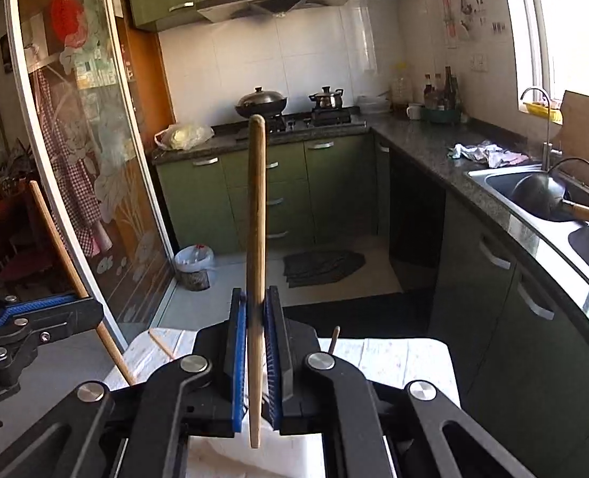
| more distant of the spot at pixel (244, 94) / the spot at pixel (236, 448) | The spot at pixel (244, 94). |
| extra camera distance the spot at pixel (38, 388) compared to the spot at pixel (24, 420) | 19 cm. |
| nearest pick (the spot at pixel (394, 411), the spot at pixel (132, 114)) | The spot at pixel (394, 411). |
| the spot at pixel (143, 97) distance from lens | 173 cm. |
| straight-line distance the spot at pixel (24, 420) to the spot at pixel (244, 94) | 243 cm. |
